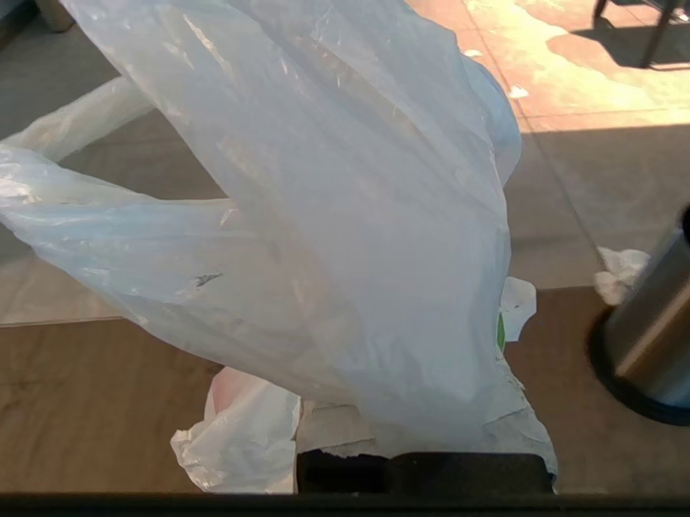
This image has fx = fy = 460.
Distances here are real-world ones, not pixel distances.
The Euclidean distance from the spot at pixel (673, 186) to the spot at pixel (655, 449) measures 68.2 centimetres.
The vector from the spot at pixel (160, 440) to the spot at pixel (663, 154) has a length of 132.1 centimetres.
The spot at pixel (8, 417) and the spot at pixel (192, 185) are 63.4 centimetres apart.
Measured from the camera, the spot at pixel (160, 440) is 75.7 centimetres away.
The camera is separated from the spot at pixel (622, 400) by 74.7 centimetres.
